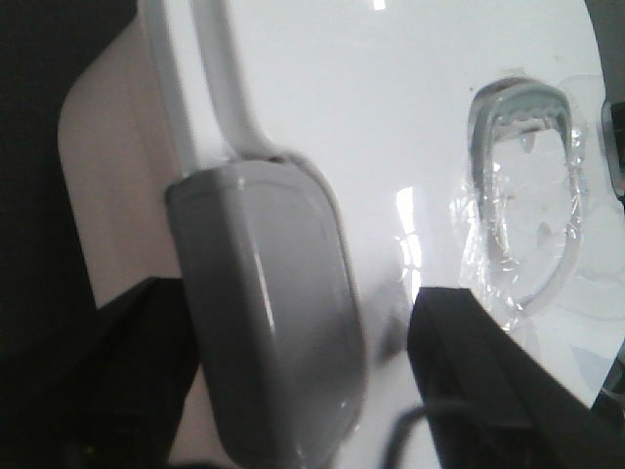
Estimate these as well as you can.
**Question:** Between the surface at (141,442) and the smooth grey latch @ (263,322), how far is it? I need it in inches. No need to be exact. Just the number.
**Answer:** 1

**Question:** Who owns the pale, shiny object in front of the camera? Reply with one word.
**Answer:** Unknown

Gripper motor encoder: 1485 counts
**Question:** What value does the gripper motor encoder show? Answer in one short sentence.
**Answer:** The gripper motor encoder reads 1485 counts.

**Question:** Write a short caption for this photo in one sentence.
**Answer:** Two dark, blurry gripper fingertips sit on either side of a smooth grey rounded piece on a glossy white object.

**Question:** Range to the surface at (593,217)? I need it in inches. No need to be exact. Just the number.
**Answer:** 9

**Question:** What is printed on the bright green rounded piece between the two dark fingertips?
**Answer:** The rounded piece between the fingertips is grey, not green, and no printing can be seen on it.

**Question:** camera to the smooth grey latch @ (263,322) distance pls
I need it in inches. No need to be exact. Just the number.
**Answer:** 3

